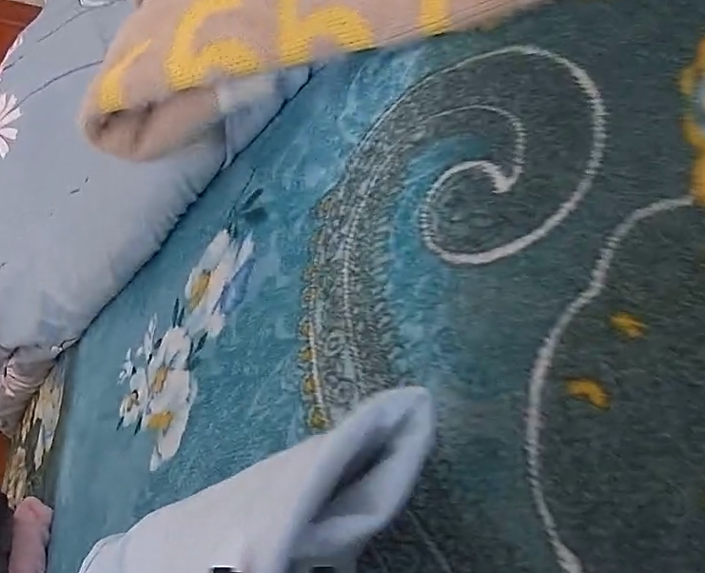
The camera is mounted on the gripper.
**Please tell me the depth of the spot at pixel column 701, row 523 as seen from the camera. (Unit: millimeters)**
Depth: 94 millimeters.

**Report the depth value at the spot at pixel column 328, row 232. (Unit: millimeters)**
The camera is 256 millimeters from the spot at pixel column 328, row 232.

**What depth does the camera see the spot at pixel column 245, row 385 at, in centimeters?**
Roughly 27.1 centimeters from the viewpoint.

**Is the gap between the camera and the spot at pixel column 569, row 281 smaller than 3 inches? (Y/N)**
N

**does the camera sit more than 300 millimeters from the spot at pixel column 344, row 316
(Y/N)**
N

